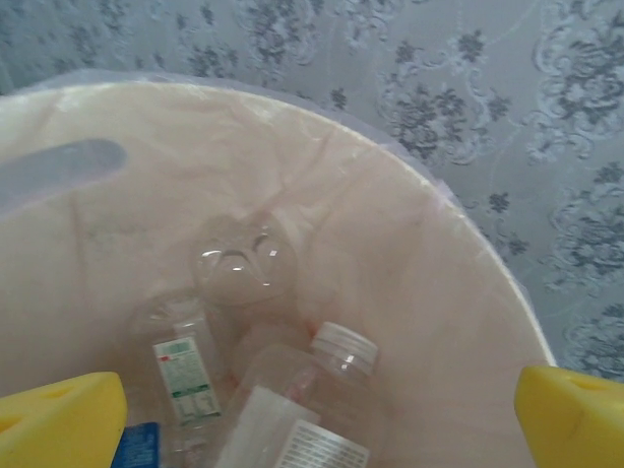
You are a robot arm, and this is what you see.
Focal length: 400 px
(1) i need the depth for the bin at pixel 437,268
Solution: 18.7 centimetres
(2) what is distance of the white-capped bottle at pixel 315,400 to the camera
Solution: 23.3 centimetres
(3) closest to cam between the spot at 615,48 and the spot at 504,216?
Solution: The spot at 615,48
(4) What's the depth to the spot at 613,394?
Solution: 7.3 centimetres
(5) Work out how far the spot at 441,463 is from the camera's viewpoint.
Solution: 19.0 centimetres
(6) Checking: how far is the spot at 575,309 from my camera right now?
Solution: 23.5 centimetres
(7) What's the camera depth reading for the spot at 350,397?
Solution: 23.9 centimetres
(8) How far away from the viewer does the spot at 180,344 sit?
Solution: 27.5 centimetres
